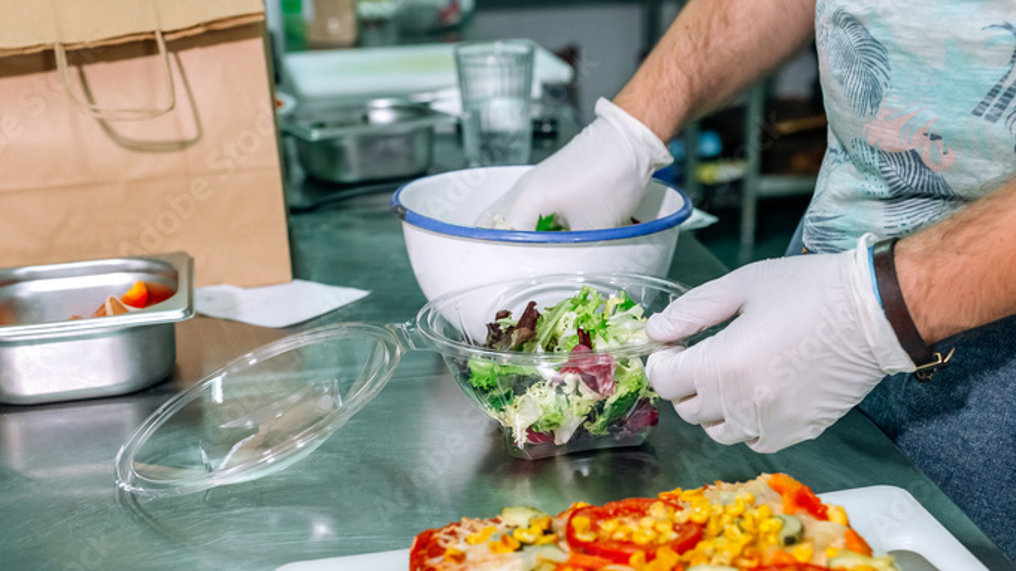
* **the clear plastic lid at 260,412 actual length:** 20 cm
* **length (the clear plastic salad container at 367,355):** 36 cm
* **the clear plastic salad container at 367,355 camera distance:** 103 cm
